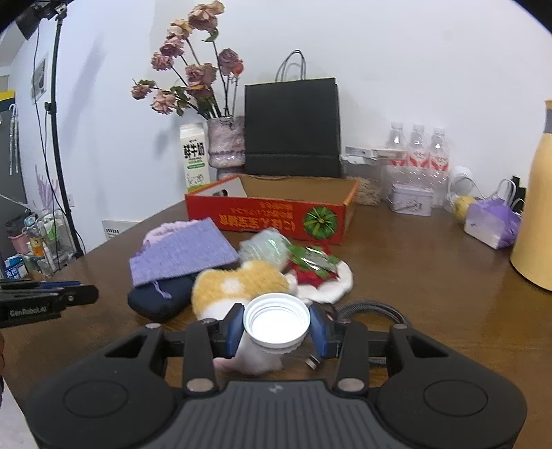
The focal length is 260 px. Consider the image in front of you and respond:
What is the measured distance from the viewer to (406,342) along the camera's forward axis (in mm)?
75

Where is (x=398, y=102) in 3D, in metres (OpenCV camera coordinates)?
(0.334, -0.405, 0.565)

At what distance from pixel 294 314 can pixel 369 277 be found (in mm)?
221

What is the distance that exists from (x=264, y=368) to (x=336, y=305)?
0.419 ft

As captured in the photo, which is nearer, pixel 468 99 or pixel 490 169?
pixel 468 99

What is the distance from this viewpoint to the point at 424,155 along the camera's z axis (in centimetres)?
56.4

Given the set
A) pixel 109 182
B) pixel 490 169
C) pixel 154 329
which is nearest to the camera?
pixel 154 329

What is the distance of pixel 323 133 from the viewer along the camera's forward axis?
57.3 centimetres

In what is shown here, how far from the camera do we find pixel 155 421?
4.0 centimetres

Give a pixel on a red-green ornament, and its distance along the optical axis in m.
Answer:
(314, 266), 0.295 m

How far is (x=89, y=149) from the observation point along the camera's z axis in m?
1.012

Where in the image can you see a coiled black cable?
[375, 309]

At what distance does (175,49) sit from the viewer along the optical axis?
0.451 meters

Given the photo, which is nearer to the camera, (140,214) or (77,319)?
(77,319)

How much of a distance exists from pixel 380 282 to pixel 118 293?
36.6 centimetres

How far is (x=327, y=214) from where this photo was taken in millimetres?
403

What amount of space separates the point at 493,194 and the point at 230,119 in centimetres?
80.3

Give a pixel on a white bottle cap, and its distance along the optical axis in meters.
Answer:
(276, 323), 0.137 meters

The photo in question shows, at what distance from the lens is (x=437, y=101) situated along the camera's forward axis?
51.7cm

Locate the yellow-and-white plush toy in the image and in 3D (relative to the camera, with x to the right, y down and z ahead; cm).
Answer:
(238, 286), at (-3.5, 3.4, 23.3)

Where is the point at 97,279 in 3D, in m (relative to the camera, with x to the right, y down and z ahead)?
(-0.297, 0.051, 0.348)
